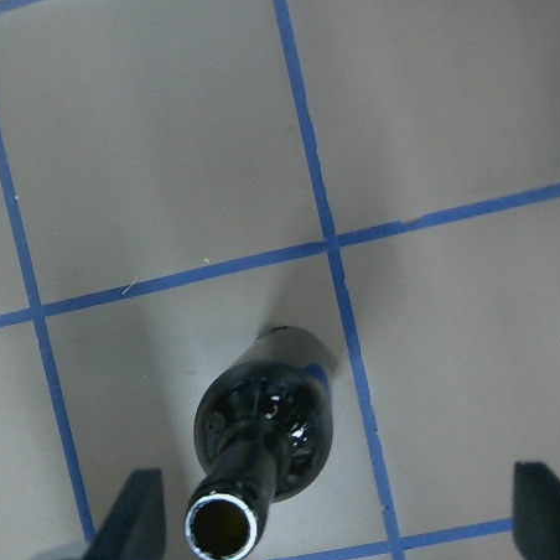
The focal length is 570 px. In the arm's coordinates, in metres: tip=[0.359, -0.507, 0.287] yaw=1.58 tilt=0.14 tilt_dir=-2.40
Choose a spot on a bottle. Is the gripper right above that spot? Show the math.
Bottle: pixel (265, 415)
Going straight down, the gripper lands at: (344, 345)
Gap right in the picture ≈ -0.039 m
Gap up in the picture ≈ -0.015 m
Picture right, in the arm's axes = (cos(yaw), sin(yaw)) = (cos(1.58), sin(1.58)) = (-0.009, 1.000)
Picture up, in the arm's axes = (-sin(yaw), cos(yaw)) = (-1.000, -0.009)
Move = gap right × picture right + gap up × picture up = -0.039 × (-0.009, 1.000) + (-0.015) × (-1.000, -0.009) = (0.015, -0.039) m
Goal = tip + move = (0.359, -0.507) + (0.015, -0.039) = (0.374, -0.546) m
Distance to move = √(0.015² + (-0.039)²) = 0.042 m
Lined up (within 0.02 m)? 0.042 ≥ 0.02, so no
